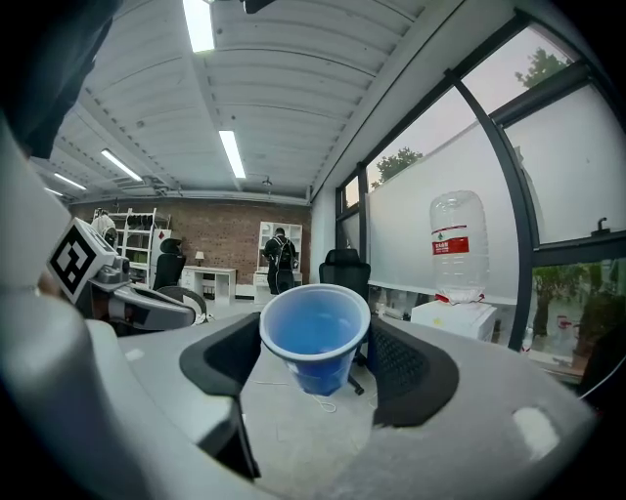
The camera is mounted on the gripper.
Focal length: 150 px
Query: Any blue plastic cup in view? Answer yes or no.
Result: Yes
